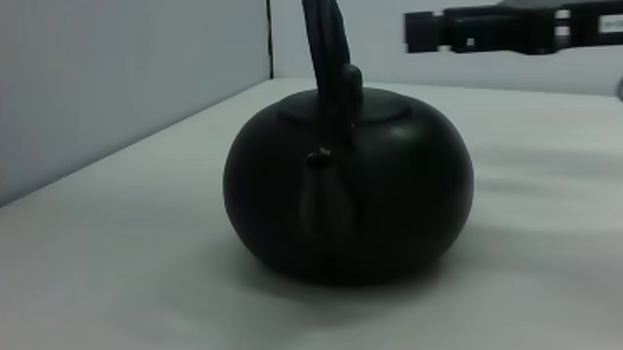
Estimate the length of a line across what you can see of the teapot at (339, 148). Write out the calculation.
True size ≈ 11.5 cm
Endpoints: (239, 236), (401, 94)
Size in pixels = √((401 − 239)² + (236 − 94)²) = 215 px
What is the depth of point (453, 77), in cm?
94.4
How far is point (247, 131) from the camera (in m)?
0.56
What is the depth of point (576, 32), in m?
0.52
